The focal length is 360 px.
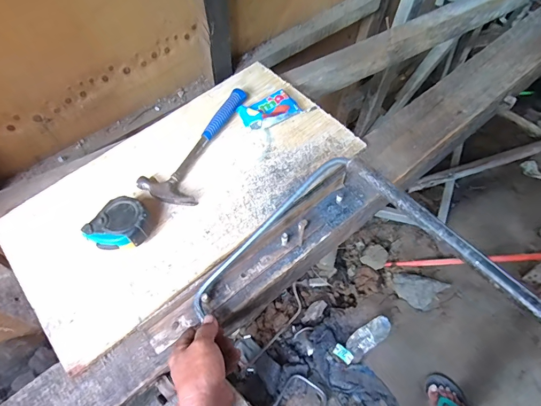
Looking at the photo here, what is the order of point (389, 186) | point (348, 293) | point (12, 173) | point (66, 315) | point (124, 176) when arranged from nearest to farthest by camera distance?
1. point (389, 186)
2. point (66, 315)
3. point (124, 176)
4. point (12, 173)
5. point (348, 293)

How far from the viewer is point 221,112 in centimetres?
66.8

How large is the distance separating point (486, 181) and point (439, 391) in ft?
2.901

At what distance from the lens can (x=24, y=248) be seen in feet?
1.842

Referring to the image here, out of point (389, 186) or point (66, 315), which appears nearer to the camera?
point (389, 186)

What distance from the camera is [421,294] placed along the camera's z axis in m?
1.294

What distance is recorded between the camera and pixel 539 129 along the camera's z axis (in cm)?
174.2

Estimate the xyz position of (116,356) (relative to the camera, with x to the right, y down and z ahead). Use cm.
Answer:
(-20.9, 20.9, 48.7)

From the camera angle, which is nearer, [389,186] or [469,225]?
[389,186]

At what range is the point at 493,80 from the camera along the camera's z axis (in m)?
0.730

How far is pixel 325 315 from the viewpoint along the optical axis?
52.68 inches

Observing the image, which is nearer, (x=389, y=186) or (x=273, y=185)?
(x=389, y=186)

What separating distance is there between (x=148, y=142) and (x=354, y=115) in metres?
1.235

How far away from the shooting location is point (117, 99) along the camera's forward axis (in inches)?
31.56

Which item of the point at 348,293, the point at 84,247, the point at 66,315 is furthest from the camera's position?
the point at 348,293

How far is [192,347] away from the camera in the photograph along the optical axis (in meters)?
0.419

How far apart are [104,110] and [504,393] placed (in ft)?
4.677

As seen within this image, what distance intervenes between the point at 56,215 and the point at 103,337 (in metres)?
0.231

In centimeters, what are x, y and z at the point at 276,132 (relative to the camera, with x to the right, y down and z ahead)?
(1.2, -13.3, 67.2)

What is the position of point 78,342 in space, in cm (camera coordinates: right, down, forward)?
(-26.2, 19.0, 49.0)

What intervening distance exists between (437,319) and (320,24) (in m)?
1.055

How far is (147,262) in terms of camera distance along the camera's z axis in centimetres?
54.4

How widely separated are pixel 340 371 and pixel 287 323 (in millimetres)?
248
